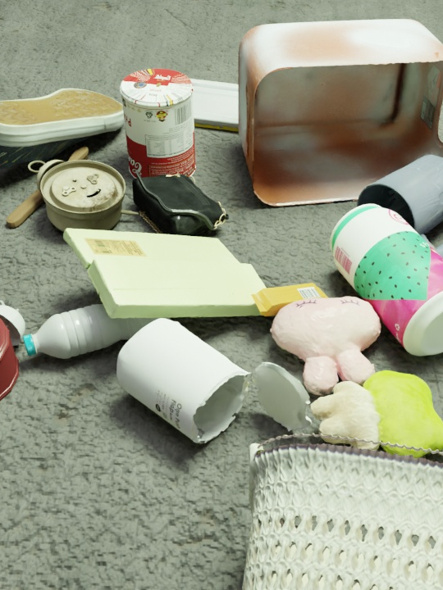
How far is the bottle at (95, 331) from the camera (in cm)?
73.0
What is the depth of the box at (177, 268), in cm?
76.1
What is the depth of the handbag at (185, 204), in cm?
87.9
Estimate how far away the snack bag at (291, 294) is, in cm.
77.2
